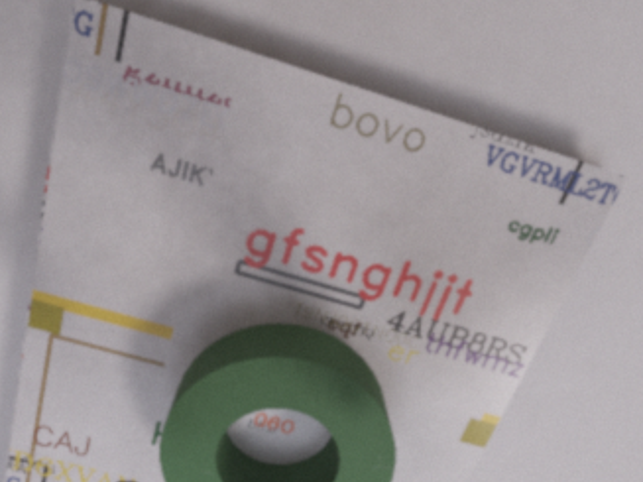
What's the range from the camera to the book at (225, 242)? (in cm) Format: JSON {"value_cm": 14.6}
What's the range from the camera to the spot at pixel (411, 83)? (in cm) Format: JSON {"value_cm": 14.9}
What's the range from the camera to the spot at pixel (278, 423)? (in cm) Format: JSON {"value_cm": 16.2}
